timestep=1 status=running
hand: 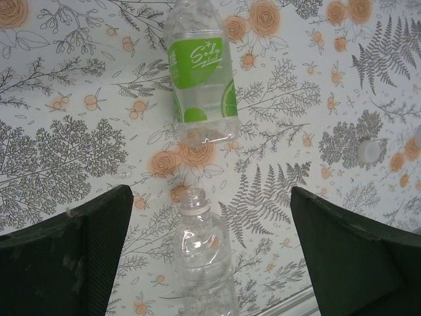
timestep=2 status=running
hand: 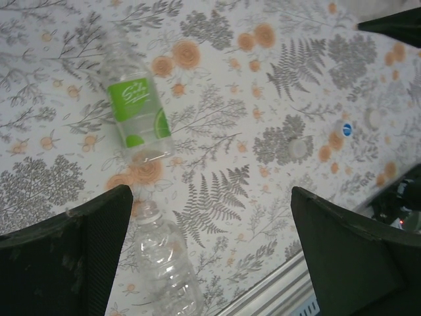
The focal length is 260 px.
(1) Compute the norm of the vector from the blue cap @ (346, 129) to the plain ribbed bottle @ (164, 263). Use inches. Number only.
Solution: 15.9
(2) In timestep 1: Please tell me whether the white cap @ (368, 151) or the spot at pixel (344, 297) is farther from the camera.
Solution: white cap @ (368, 151)
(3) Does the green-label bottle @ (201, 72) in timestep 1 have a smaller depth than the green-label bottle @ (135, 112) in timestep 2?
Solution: yes
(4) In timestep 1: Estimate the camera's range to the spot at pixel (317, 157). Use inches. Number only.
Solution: 14.0
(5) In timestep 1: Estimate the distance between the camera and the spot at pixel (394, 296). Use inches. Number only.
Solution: 2.5
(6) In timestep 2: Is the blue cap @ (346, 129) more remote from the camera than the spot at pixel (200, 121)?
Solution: yes
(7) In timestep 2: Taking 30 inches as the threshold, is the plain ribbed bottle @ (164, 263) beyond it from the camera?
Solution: no
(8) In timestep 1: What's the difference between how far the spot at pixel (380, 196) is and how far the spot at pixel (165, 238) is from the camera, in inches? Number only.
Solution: 4.0
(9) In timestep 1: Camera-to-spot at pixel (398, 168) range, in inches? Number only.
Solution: 16.2
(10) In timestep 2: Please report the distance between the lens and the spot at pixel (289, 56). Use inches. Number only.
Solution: 17.6
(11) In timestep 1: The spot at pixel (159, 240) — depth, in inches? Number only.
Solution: 11.9
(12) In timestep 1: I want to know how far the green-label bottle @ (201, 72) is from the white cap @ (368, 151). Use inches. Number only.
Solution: 11.2
